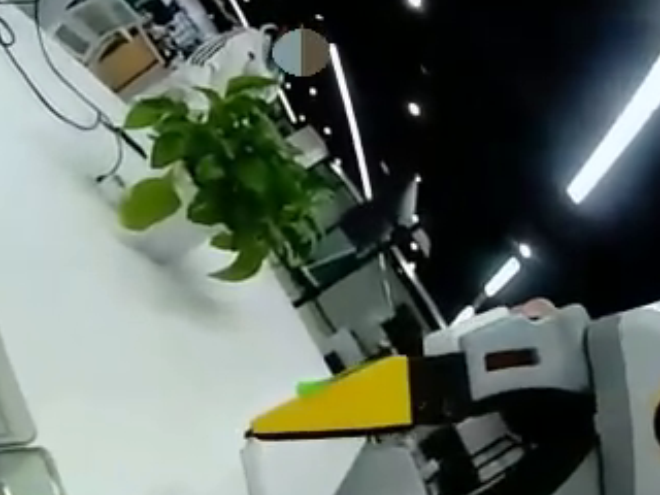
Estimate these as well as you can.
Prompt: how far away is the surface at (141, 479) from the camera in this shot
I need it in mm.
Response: 301 mm

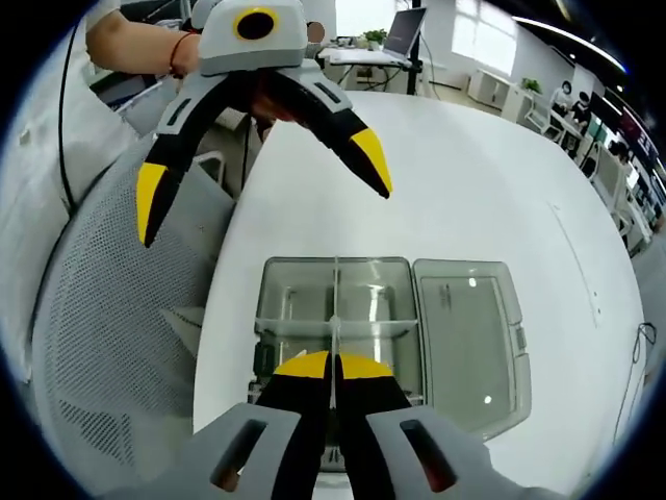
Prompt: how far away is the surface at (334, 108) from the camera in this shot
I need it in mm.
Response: 129 mm

